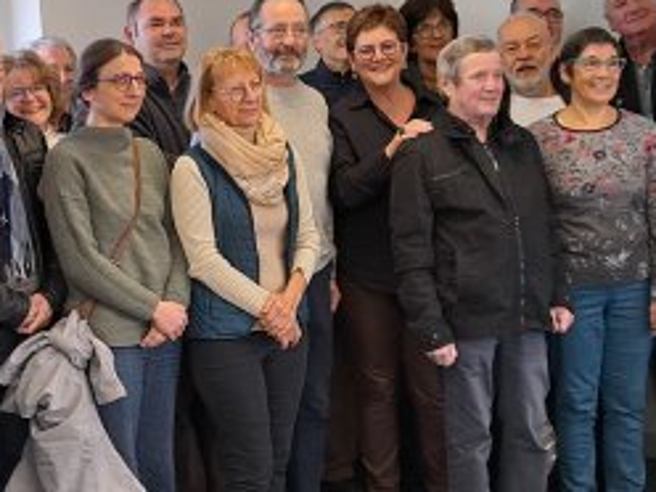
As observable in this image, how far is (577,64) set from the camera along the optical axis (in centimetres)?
390

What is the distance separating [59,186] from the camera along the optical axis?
323 cm

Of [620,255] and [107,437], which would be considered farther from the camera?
[620,255]

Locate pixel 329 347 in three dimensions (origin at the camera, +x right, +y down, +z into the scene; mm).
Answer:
(-2, 296, 3840)

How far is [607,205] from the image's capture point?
3.89 meters

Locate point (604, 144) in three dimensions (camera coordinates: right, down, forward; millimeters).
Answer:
(783, -295, 3898)

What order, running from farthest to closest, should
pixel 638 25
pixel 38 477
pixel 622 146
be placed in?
1. pixel 638 25
2. pixel 622 146
3. pixel 38 477

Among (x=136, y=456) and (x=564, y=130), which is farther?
(x=564, y=130)

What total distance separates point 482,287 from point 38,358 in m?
1.28

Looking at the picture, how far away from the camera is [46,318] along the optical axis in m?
3.25

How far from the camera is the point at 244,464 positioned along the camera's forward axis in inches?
133

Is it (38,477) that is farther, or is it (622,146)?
(622,146)

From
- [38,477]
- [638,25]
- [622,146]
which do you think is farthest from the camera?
[638,25]

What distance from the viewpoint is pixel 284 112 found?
3.89 meters

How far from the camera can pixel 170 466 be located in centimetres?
337

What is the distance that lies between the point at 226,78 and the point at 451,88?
2.44ft

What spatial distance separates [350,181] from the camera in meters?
3.85

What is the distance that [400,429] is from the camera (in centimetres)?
445

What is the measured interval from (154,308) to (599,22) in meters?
3.82

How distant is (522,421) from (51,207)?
60.5 inches

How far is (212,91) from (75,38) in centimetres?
258

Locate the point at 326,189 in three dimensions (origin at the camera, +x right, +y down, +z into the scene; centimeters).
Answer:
(-1, -17, 391)

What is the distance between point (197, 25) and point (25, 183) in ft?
11.8
